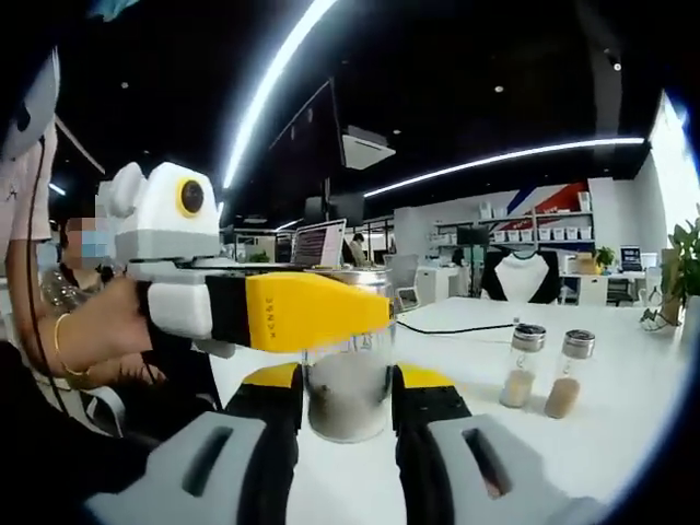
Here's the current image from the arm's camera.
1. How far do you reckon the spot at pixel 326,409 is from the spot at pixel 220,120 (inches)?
134.3 in.
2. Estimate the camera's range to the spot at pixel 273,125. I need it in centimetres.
265.7 cm.
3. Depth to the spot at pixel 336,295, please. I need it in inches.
2.9 in.
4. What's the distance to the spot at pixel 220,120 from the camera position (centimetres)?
232.1 cm.
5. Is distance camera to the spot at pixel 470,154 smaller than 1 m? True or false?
False.
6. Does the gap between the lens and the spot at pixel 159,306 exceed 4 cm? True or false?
True.
